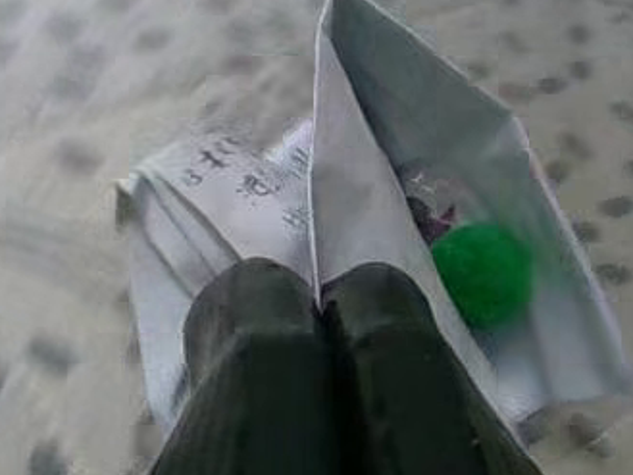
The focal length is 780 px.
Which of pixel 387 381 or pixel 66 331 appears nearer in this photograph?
pixel 387 381

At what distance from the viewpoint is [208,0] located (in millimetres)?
183

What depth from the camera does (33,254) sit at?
0.424 feet

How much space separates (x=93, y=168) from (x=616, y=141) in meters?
0.12

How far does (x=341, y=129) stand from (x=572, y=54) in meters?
0.10

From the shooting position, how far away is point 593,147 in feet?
0.60

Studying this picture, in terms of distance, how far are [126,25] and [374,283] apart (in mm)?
105

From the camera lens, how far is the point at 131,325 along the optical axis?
0.411 feet

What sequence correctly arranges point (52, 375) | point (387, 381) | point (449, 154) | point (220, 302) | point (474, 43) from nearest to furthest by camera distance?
point (387, 381) → point (220, 302) → point (52, 375) → point (449, 154) → point (474, 43)

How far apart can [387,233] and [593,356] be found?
0.05 meters

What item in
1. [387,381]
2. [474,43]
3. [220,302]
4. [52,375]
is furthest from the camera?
[474,43]

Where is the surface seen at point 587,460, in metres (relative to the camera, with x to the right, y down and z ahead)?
(0.046, 0.038, 0.136)

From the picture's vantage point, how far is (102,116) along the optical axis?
15.3 centimetres

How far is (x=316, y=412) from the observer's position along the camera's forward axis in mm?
66

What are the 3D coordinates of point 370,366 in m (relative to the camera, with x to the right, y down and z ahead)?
(0.005, 0.012, 0.072)

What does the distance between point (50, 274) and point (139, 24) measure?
0.07 m

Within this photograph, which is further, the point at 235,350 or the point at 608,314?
the point at 608,314

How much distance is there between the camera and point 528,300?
151 millimetres

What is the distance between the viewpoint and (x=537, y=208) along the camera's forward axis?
0.15 m

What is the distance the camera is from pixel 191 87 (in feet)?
0.54

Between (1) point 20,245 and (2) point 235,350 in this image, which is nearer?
(2) point 235,350

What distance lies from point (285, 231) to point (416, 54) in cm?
3.9

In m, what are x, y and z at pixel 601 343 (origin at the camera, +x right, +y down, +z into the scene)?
(0.053, 0.020, 0.151)
